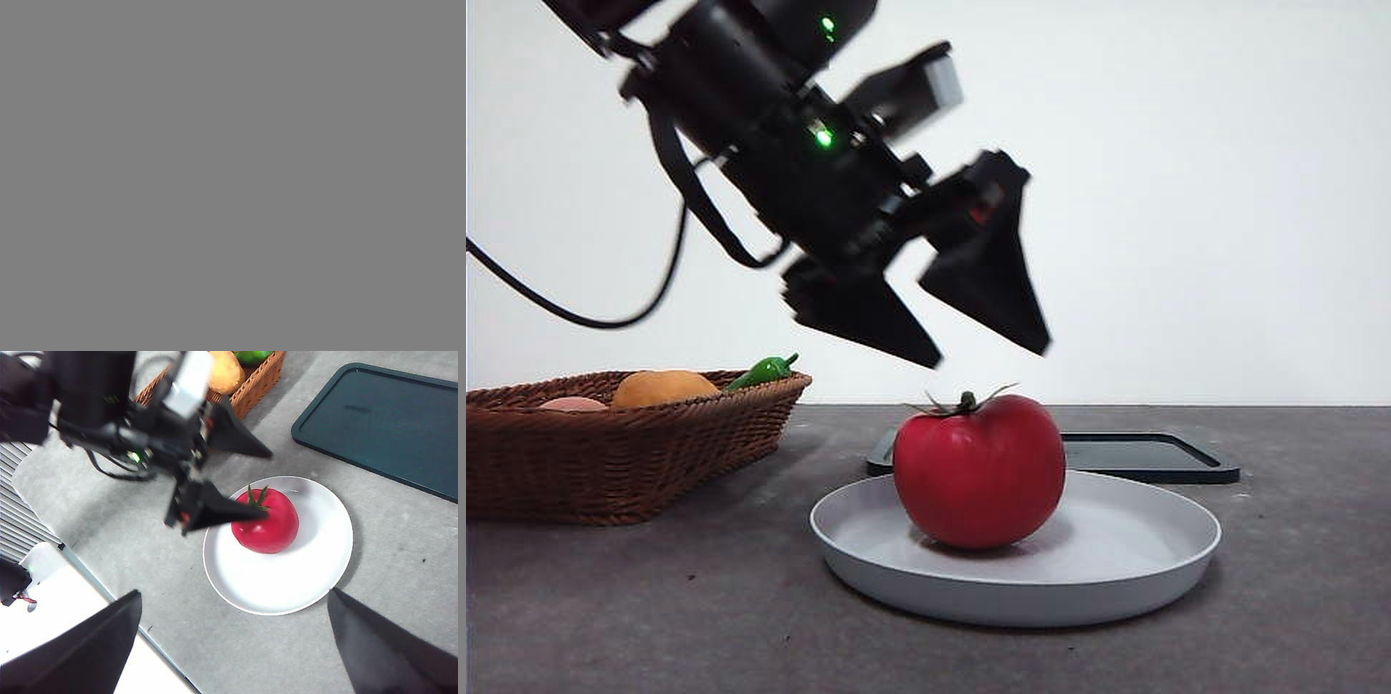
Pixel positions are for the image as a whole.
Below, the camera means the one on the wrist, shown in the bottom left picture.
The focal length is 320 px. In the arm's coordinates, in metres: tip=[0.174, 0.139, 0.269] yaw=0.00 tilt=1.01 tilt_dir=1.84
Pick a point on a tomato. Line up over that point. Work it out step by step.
Tomato: pixel (266, 523)
Where the gripper would land: (330, 685)
Gap right in the image: about -0.035 m
Gap up in the image: about 0.149 m
Image right, in the arm's axes = (cos(yaw), sin(yaw)) = (cos(0.00), sin(0.00)) = (1.000, 0.000)
Image up, in the arm's axes = (-sin(yaw), cos(yaw)) = (0.000, 1.000)
Move = gap right * image right + gap up * image up = -0.035 * (1.000, 0.000) + 0.149 * (0.000, 1.000) = (-0.035, 0.149) m
Goal = tip + move = (0.174, 0.139) + (-0.035, 0.149) = (0.139, 0.288) m
Distance to move = sqrt((-0.035)^2 + 0.149^2) = 0.153 m
Lined up before the move (within 0.02 m)? 0.153 >= 0.02, so no
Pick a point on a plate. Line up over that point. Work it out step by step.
Plate: pixel (315, 566)
Where the gripper would land: (330, 685)
Gap right in the image: about 0.003 m
Gap up in the image: about 0.121 m
Image right, in the arm's axes = (cos(yaw), sin(yaw)) = (cos(0.00), sin(0.00)) = (1.000, 0.000)
Image up, in the arm's axes = (-sin(yaw), cos(yaw)) = (0.000, 1.000)
Move = gap right * image right + gap up * image up = 0.003 * (1.000, 0.000) + 0.121 * (0.000, 1.000) = (0.003, 0.121) m
Goal = tip + move = (0.174, 0.139) + (0.003, 0.121) = (0.177, 0.260) m
Distance to move = sqrt(0.003^2 + 0.121^2) = 0.121 m
Lined up before the move (within 0.02 m)? 0.121 >= 0.02, so no
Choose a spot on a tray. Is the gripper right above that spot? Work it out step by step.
Tray: pixel (390, 422)
Where the gripper would land: (330, 685)
Gap right in the image: about 0.126 m
Gap up in the image: about 0.305 m
Image right, in the arm's axes = (cos(yaw), sin(yaw)) = (cos(0.00), sin(0.00)) = (1.000, 0.000)
Image up, in the arm's axes = (-sin(yaw), cos(yaw)) = (0.000, 1.000)
Move = gap right * image right + gap up * image up = 0.126 * (1.000, 0.000) + 0.305 * (0.000, 1.000) = (0.126, 0.305) m
Goal = tip + move = (0.174, 0.139) + (0.126, 0.305) = (0.300, 0.444) m
Distance to move = sqrt(0.126^2 + 0.305^2) = 0.330 m
Lined up (within 0.02 m)? 0.330 >= 0.02, so no
